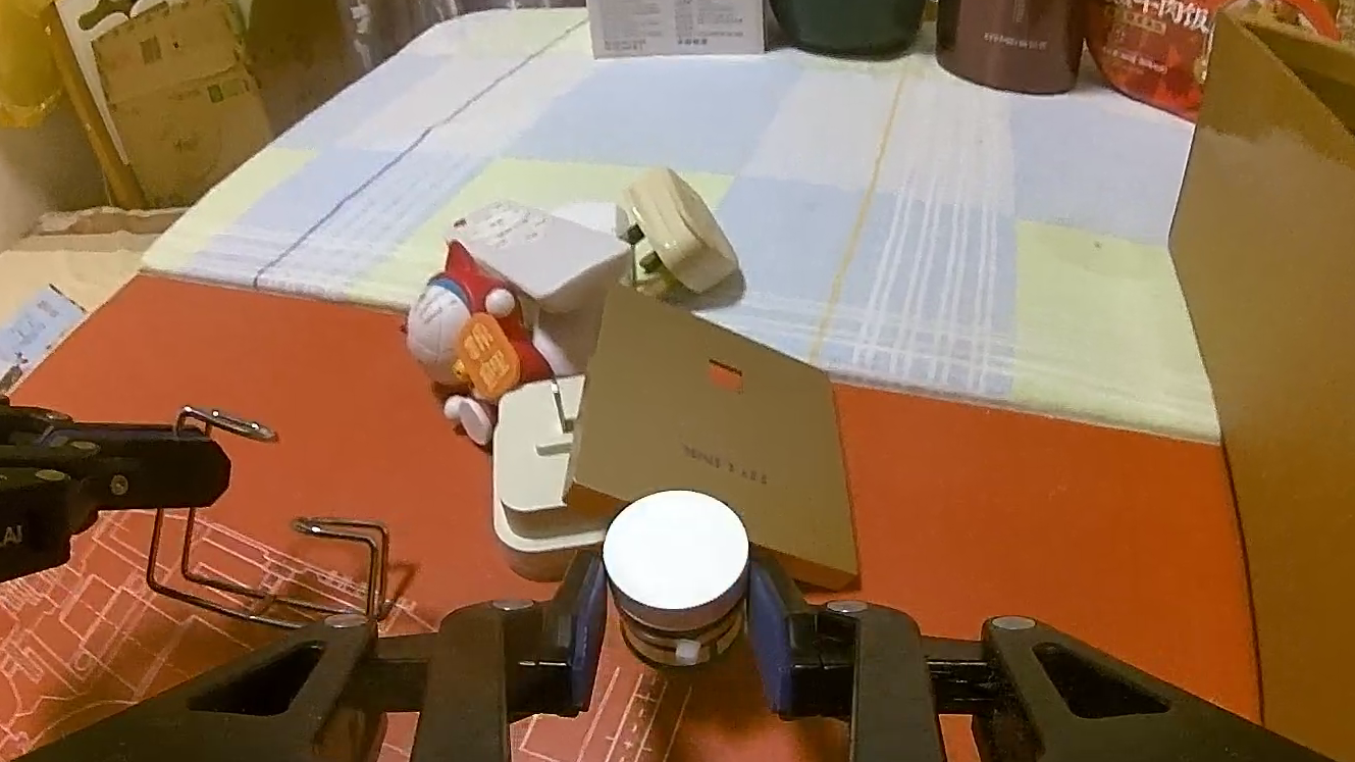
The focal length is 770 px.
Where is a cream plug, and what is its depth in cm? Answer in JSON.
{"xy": [680, 237], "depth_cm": 29.1}
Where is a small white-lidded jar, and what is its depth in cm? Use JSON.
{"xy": [677, 573], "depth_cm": 13.6}
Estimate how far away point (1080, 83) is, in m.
0.478
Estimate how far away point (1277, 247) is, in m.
0.193
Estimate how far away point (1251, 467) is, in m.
0.204
